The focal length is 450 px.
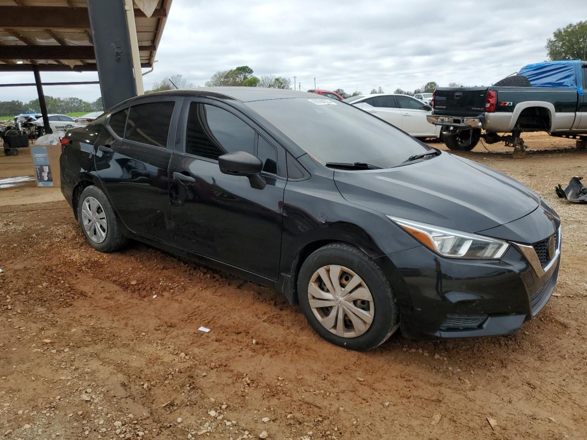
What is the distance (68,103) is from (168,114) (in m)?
63.1

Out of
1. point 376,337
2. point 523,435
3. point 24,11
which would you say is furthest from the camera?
point 24,11

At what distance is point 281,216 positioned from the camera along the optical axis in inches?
117

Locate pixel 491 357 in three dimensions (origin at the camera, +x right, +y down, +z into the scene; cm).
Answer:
(124, 86, 283)

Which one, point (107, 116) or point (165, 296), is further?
point (107, 116)

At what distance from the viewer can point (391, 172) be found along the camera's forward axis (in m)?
3.00

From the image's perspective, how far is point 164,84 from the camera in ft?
18.7

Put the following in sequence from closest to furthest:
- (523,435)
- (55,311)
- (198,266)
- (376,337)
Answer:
(523,435) < (376,337) < (55,311) < (198,266)

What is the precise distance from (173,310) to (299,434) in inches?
63.5

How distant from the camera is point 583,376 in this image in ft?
8.64

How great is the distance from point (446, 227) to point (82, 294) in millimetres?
2913

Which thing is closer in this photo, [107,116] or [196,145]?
[196,145]

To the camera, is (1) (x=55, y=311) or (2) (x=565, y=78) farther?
(2) (x=565, y=78)

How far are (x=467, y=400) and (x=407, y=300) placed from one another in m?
0.61

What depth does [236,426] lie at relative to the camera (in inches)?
89.5

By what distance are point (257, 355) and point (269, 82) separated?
4316 centimetres

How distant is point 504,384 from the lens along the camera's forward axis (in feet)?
8.50

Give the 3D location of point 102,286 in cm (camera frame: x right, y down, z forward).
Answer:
(-164, 57, 389)

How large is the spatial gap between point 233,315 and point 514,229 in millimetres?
1993

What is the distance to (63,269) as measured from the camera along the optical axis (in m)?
4.19

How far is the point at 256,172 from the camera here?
2.96 meters

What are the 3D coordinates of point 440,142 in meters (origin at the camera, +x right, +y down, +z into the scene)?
(4.62, -2.42, 14.23)

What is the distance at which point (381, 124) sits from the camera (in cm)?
399
